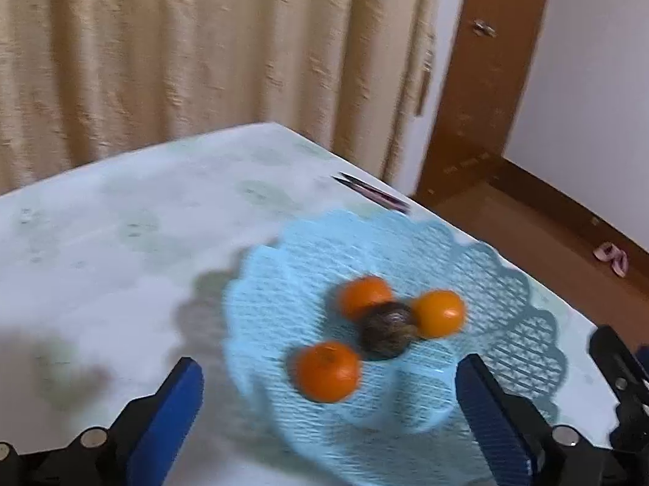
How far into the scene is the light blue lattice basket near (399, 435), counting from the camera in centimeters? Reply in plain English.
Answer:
Roughly 20 centimetres.
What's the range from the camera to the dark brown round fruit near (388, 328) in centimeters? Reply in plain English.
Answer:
About 23 centimetres from the camera.
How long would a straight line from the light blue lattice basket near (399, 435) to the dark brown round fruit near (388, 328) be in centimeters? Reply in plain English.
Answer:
About 7 centimetres apart.
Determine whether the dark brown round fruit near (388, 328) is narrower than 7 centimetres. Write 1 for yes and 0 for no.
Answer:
1
